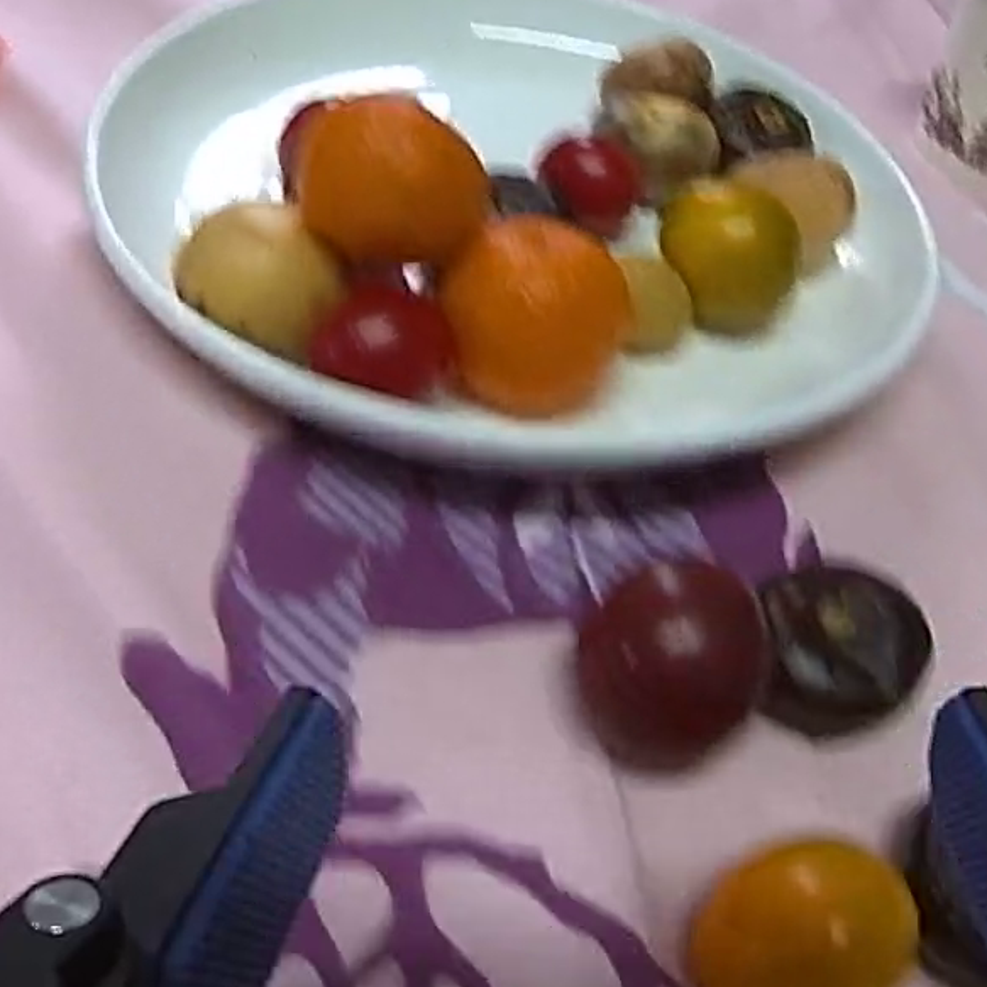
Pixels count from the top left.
<question>If the aim is to nudge the dark brown fruit located at (847,652) so it ends up further from the dark red fruit located at (672,661), should the gripper contact the dark brown fruit located at (847,652) on its right or left side from the camera's perspective?
1: right 2: left</question>
<answer>2</answer>
<question>For a loop over y counting up from 0 in top-left-origin pixel coordinates, which is reached first, the dark red fruit located at (672,661) or the yellow-orange tomato located at (805,940)?
1: the dark red fruit 2: the yellow-orange tomato</question>
<answer>1</answer>
<question>If you cut the photo in half but wanted to keep the yellow-orange tomato located at (805,940), which half would you keep, right or left?
1: right 2: left</question>
<answer>1</answer>
